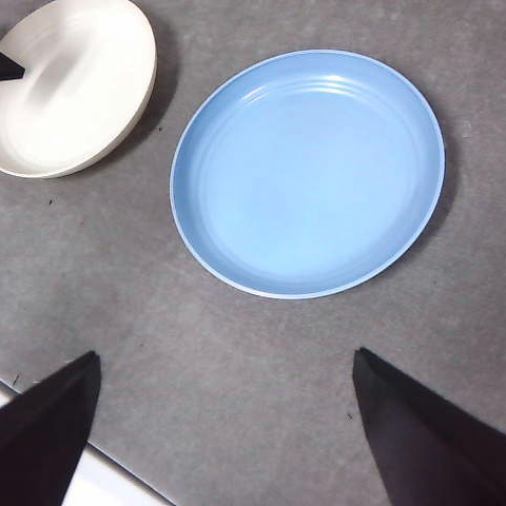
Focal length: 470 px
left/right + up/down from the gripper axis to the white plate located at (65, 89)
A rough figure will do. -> The gripper should go 6 inches left and 2 inches up.
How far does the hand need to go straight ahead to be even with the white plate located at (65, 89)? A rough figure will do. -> That'd be 16 inches.
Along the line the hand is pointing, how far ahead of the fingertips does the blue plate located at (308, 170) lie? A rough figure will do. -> Approx. 10 inches.
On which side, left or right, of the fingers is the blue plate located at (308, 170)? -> Right, as far as I can tell.
